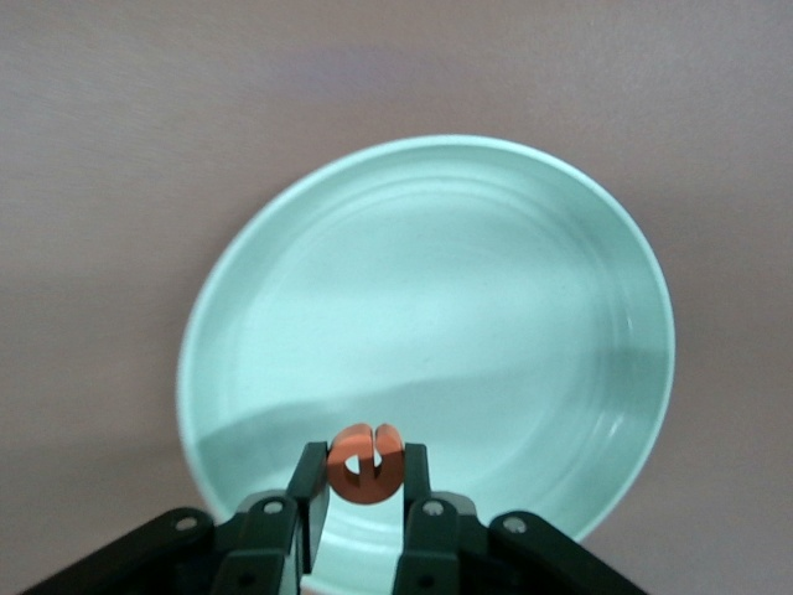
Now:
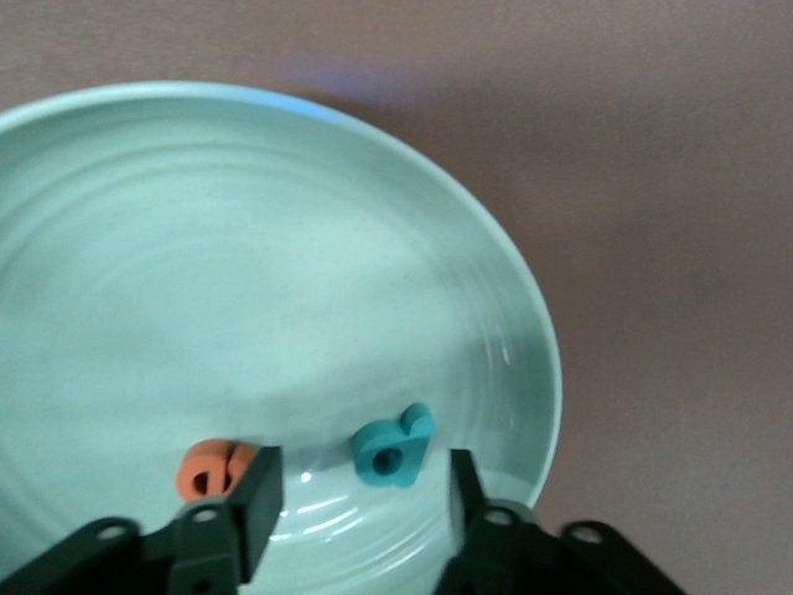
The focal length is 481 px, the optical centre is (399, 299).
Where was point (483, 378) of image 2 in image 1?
[608, 370]
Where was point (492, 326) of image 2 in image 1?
[624, 328]
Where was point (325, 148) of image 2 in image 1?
[547, 191]
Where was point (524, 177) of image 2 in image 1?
[648, 229]
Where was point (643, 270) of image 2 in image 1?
[717, 304]
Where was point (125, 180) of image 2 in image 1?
[406, 196]
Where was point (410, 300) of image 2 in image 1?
[566, 305]
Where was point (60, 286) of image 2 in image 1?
[334, 265]
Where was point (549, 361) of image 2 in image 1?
[668, 354]
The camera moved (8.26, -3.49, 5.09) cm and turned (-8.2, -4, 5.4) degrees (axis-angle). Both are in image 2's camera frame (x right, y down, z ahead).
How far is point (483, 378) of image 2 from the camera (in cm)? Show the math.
Same point in image 1: (608, 370)
Lens distortion: small
With the camera's turn undone = (608, 370) rotated by (8.2, 4, -5.4) degrees = (650, 280)
Disparity in x = 650 − 483 = 167 px
Pixels from centre = 650 − 399 = 251 px
Depth = (focal length × move right − pixels from centre × move ahead) / disparity = (481 × 8.26 − 251 × 5.09) / 167 = (3973.06 − 1277.59) / 167 = 2695.47 / 167 = 16.1 cm
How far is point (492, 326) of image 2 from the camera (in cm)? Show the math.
Same point in image 1: (624, 328)
Lens distortion: small
With the camera's turn undone = (624, 328) rotated by (8.2, 4, -5.4) degrees = (666, 235)
Disparity in x = 666 − 492 = 174 px
Pixels from centre = 666 − 399 = 267 px
Depth = (focal length × move right − pixels from centre × move ahead) / disparity = (481 × 8.26 − 267 × 5.09) / 174 = (3973.06 − 1359.03) / 174 = 2614.03 / 174 = 15.0 cm
